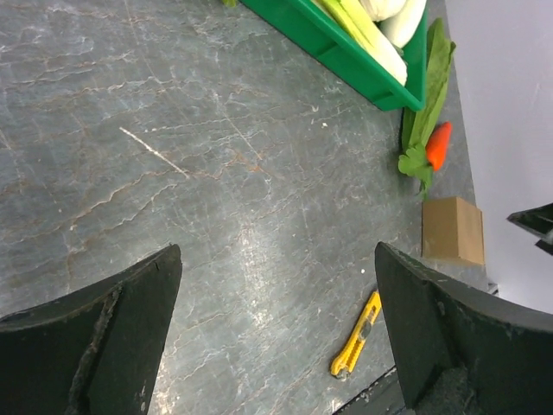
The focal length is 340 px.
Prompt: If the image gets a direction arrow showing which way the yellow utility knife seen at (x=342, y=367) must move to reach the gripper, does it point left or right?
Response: left

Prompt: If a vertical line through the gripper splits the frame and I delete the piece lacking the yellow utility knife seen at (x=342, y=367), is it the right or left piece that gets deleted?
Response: left

